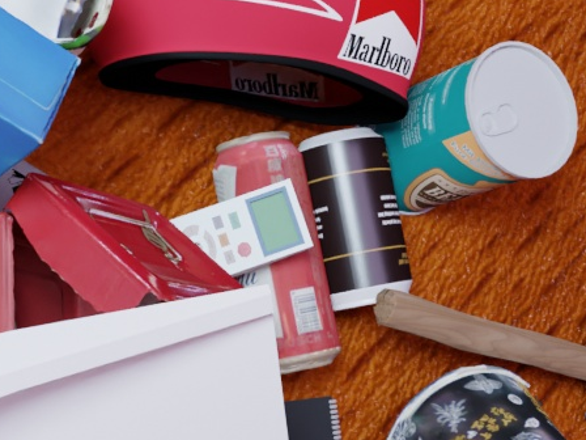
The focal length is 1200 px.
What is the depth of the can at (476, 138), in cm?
91.2
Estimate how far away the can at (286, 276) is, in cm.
86.6
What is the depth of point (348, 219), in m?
0.863
